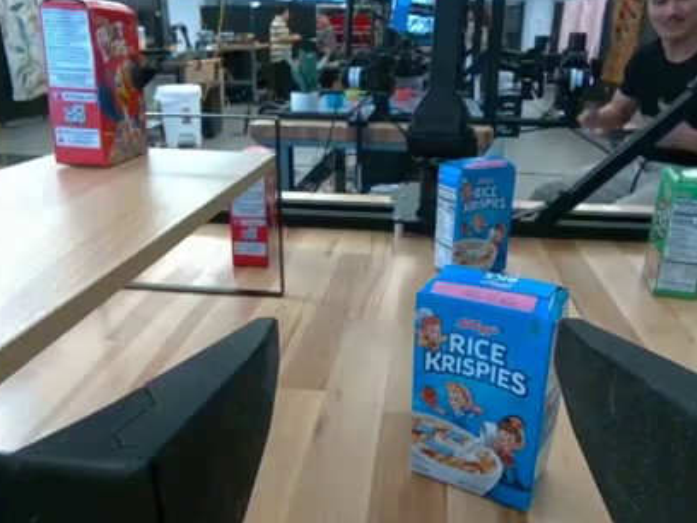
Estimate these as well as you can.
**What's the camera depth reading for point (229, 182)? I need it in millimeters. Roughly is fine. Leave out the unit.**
418

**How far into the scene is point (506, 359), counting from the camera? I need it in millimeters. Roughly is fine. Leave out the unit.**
280

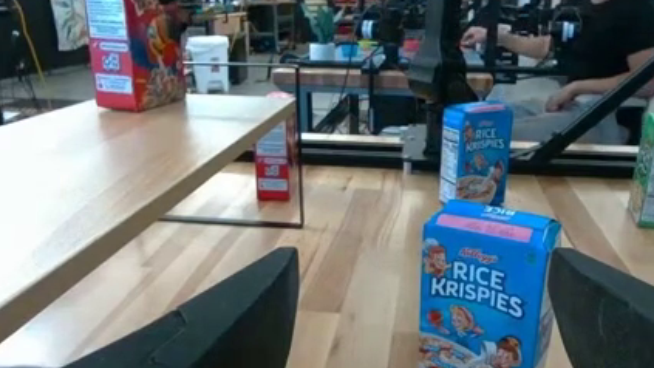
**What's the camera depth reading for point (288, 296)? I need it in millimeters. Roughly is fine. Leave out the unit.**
97

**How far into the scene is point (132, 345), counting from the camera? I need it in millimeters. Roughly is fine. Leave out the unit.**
67

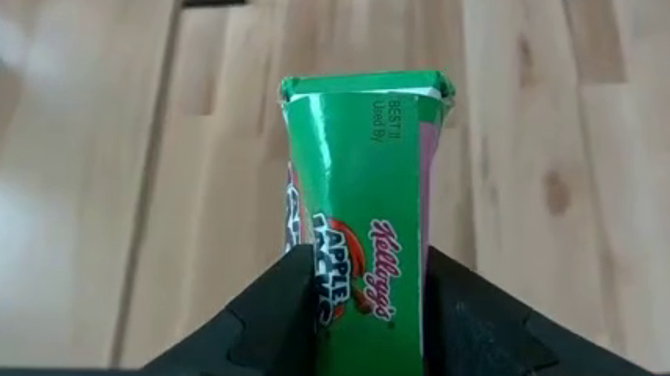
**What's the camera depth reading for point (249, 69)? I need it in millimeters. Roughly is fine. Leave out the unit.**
469

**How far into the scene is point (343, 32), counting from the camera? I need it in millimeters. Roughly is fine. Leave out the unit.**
473

